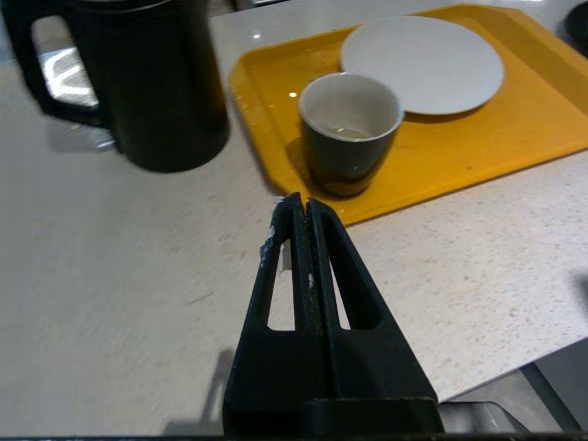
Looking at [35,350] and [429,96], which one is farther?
[429,96]

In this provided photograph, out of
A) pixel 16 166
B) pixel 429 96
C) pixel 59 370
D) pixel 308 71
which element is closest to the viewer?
pixel 59 370

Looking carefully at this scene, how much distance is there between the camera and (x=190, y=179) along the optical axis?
1.402 ft

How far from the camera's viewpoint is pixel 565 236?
1.335 ft

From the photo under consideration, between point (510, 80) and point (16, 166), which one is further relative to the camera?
point (510, 80)

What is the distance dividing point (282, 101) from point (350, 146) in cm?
17.9

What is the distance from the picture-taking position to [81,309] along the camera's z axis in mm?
341

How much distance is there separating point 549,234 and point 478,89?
0.205m

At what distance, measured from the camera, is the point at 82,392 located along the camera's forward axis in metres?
0.303

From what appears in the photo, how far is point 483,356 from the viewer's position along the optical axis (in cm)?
33.8

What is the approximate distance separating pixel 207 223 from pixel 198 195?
0.125 feet

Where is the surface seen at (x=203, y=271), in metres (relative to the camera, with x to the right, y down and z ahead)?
(-0.084, 0.048, 0.367)

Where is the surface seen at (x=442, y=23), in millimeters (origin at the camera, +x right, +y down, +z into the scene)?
(208, -278, 576)

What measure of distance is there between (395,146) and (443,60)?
0.170m

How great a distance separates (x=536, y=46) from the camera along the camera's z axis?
562mm

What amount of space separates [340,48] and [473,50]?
17.6cm

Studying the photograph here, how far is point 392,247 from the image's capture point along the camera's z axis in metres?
0.391

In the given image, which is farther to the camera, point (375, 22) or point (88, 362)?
point (375, 22)

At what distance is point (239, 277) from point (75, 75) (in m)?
0.371

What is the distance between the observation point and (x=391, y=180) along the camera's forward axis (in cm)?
43.6

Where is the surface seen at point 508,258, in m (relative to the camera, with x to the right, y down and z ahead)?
(0.203, 0.036, 0.391)

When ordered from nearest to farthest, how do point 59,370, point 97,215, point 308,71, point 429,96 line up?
point 59,370
point 97,215
point 429,96
point 308,71

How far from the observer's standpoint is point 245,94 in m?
0.483
